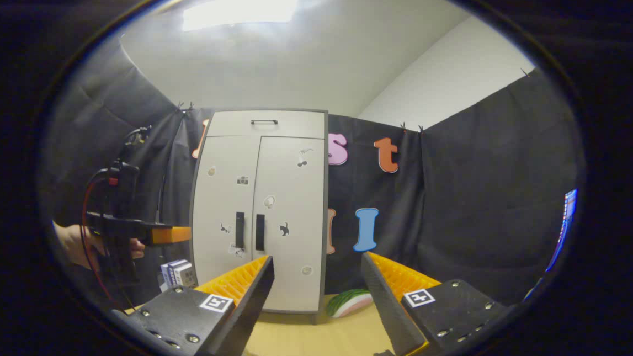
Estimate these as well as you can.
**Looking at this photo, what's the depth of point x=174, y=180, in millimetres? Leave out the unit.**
780

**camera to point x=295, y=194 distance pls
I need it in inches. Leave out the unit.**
24.6

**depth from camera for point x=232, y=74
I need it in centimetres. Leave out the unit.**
175.2

